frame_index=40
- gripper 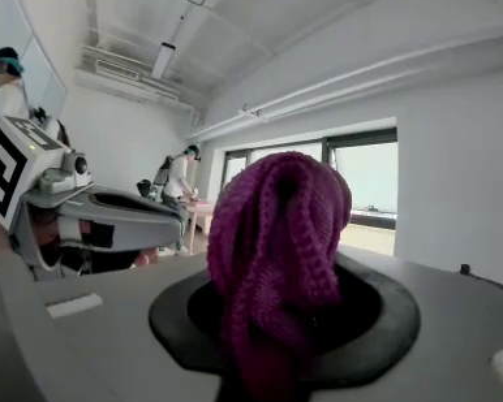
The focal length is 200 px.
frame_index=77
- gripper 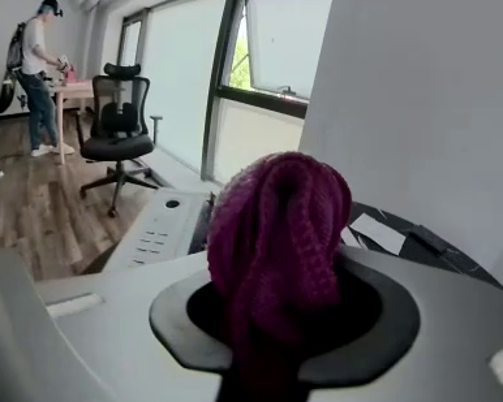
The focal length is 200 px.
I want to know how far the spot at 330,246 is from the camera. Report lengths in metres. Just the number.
0.08
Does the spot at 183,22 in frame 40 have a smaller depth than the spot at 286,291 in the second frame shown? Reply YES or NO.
NO
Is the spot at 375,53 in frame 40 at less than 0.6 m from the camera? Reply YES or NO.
NO
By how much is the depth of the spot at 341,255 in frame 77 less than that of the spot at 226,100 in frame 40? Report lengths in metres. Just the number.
3.45
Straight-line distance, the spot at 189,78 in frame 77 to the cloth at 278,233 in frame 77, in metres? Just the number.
1.91
